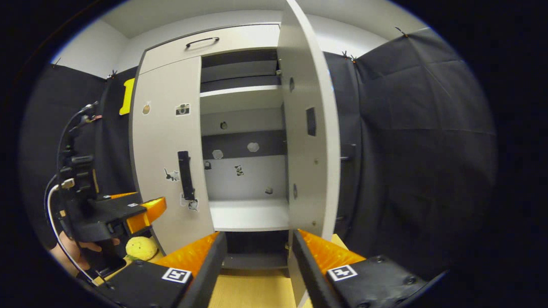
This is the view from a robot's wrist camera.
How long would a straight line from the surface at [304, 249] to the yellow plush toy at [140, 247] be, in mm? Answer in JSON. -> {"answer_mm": 925}
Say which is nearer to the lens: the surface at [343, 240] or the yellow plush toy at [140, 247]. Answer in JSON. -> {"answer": "yellow plush toy at [140, 247]"}
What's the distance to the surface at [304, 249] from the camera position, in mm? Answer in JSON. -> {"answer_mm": 100}
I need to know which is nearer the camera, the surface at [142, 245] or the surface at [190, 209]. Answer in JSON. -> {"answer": "surface at [190, 209]"}
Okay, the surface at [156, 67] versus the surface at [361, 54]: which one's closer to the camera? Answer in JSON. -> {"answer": "surface at [156, 67]"}
